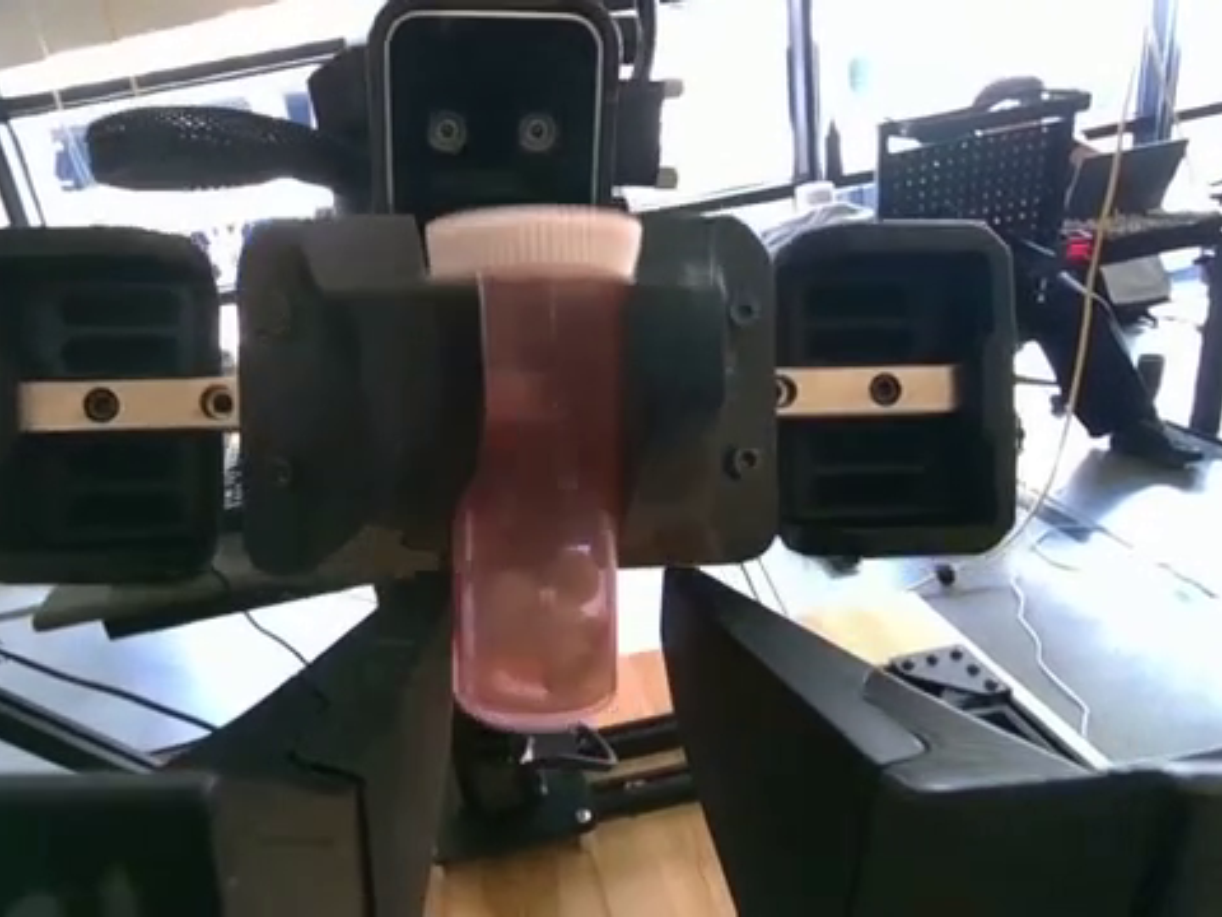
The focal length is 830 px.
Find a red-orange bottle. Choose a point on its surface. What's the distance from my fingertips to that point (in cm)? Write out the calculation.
Where the fingertips would meet: pixel (574, 599), depth ≈ 10.9 cm
Red-orange bottle: pixel (533, 574), depth ≈ 11.7 cm
Forward = object depth − fingertip depth = 11.7 − 10.9 = 0.8 cm
Right of the fingertips ≈ -0.5 cm
Down from the fingertips ≈ -0.2 cm
Straight-line distance = √(forward² + right² + down²) = √(0.8² + (-0.5)² + (-0.2)²) = 1.0 cm
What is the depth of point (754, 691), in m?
0.078
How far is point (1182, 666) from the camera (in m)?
1.768
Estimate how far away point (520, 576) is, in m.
0.117
